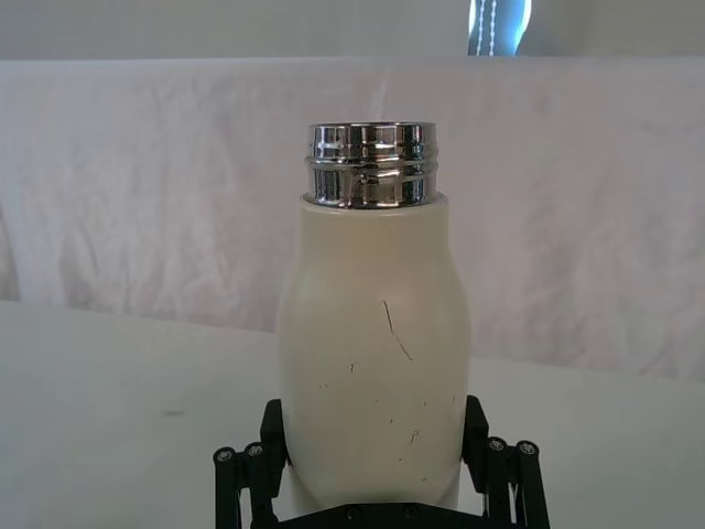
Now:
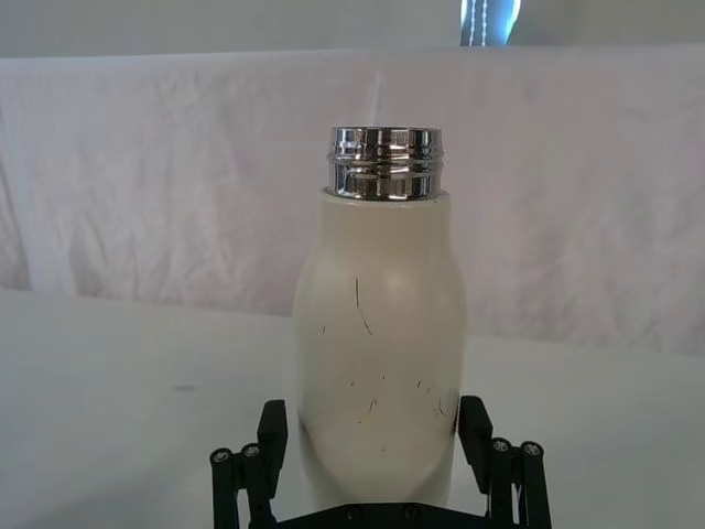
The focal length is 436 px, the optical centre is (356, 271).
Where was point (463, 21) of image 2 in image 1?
[470, 30]
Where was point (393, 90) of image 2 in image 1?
[399, 100]
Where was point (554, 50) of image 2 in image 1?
[568, 60]
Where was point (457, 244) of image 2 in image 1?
[463, 260]
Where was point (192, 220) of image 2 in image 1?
[187, 231]
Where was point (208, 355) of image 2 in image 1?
[199, 375]
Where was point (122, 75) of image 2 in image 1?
[118, 80]
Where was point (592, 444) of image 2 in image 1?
[610, 486]
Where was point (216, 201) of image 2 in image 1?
[212, 211]
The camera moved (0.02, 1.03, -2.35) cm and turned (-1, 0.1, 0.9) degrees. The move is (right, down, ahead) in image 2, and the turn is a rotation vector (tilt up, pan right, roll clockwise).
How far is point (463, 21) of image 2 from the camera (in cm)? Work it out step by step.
Match in image 1: (470, 30)
Lens distortion: small
Without the rotation = (470, 30) rotated by (1, -0.1, -0.9) degrees = (466, 18)
Shift in x = 466 − 463 = 3 px, too small to triangulate
Depth ≈ 65.0 cm
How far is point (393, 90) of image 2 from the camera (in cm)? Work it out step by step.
Match in image 1: (399, 100)
Lens distortion: small
Without the rotation = (399, 100) rotated by (1, -0.1, -0.9) degrees = (396, 91)
Shift in x = 396 − 393 = 3 px, too small to triangulate
Depth ≈ 48.5 cm
